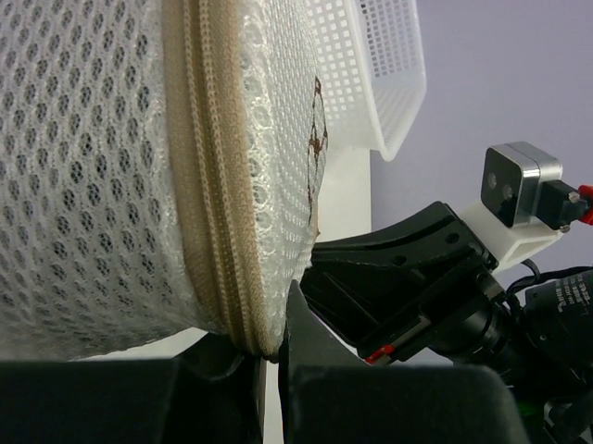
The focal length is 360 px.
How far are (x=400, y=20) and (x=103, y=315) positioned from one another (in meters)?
0.725

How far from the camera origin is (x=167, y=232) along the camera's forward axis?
0.076 meters

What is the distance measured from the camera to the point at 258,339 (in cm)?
8.1

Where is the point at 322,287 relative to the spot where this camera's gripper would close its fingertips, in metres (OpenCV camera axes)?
(0.021, 0.014, 0.073)

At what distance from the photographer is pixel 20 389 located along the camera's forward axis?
31 millimetres

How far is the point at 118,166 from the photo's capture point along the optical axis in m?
0.074

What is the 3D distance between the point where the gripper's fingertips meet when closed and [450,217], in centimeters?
12.7

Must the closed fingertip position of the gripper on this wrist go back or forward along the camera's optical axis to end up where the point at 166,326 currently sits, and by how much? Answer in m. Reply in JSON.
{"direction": "back", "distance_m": 0.052}

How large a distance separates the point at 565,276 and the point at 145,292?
0.254 m

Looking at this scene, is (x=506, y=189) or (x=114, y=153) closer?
(x=114, y=153)

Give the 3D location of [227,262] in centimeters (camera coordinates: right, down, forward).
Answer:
(-1.6, 0.8, 7.5)

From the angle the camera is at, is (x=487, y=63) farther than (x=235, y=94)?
Yes

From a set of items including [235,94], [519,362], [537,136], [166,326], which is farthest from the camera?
[537,136]

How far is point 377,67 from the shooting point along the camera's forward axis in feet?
2.305

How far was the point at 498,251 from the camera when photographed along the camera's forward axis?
20.9cm

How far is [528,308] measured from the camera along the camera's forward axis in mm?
232

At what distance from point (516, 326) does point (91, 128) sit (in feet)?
0.875

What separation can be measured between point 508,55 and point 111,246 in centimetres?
77.0

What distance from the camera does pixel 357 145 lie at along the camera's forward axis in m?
0.479

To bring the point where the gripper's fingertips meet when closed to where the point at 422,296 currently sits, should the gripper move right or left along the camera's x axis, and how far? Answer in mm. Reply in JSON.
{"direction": "right", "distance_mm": 78}

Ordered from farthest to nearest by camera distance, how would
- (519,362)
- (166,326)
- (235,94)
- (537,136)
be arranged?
(537,136), (519,362), (166,326), (235,94)

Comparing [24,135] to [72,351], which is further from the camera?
[72,351]

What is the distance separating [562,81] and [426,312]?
2.022 feet

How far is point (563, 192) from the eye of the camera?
0.621 feet

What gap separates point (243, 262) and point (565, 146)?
28.17 inches

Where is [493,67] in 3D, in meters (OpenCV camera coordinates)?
(0.352, -0.290, 0.660)

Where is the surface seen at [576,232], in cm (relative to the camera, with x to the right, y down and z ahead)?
(45.6, 1.3, 59.3)
